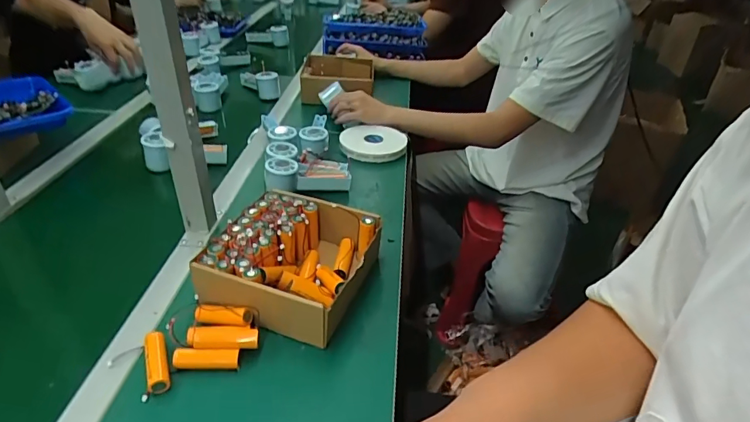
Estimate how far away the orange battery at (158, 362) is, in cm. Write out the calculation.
Edges: (154, 331), (159, 394)
Actual size ≈ 7.1 cm
Size in the image = sqrt((159 - 154)^2 + (394 - 331)^2) = 63 px
Focal length ≈ 470 px
Depth = focal length * actual size / size in the image = 470 * 7.1 / 63 = 53.0 cm
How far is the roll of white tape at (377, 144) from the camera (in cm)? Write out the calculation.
Edges: (338, 140), (407, 144)
Actual size ≈ 15.1 cm
Size in the image = sqrt((407 - 338)^2 + (144 - 140)^2) = 69 px
Depth = focal length * actual size / size in the image = 470 * 15.1 / 69 = 102.9 cm
